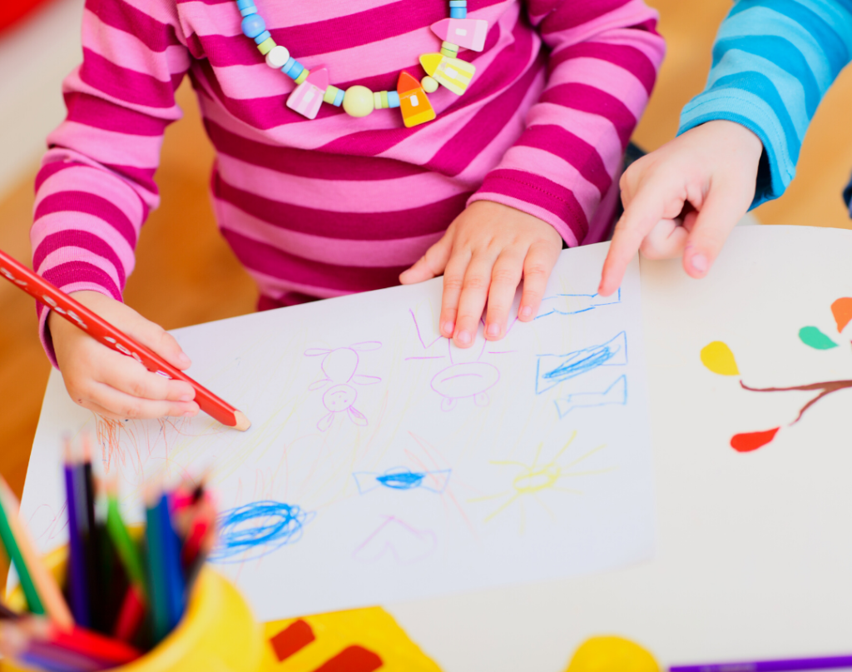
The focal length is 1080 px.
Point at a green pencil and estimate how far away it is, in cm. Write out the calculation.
Location: (126, 545)
Opposite edges: (107, 495), (146, 598)
Span in pixels = √((146 - 107)² + (598 - 495)²) = 110 px
Actual span ≈ 4.1 cm
Distance from the camera = focal length · actual span / span in pixels = 1080 · 4.1 / 110 = 40.3 cm
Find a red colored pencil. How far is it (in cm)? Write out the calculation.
Location: (130, 614)
Opposite edges: (121, 640), (137, 589)
Span in pixels = √((137 - 121)² + (640 - 589)²) = 53 px
Actual span ≈ 2.0 cm
Distance from the camera = focal length · actual span / span in pixels = 1080 · 2.0 / 53 = 40.8 cm
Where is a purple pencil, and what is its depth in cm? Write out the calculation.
Location: (75, 542)
Opposite edges: (66, 444), (80, 624)
Span in pixels = √((80 - 66)² + (624 - 444)²) = 181 px
Actual span ≈ 6.8 cm
Distance from the camera = focal length · actual span / span in pixels = 1080 · 6.8 / 181 = 40.6 cm
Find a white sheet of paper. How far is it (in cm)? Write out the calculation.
Location: (397, 445)
Opposite edges: (27, 480), (648, 428)
Span in pixels = √((648 - 27)² + (480 - 428)²) = 623 px
Actual span ≈ 33.6 cm
Distance from the camera = focal length · actual span / span in pixels = 1080 · 33.6 / 623 = 58.2 cm
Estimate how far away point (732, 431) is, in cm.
54.3
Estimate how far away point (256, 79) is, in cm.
75.0
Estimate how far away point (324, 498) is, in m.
0.567
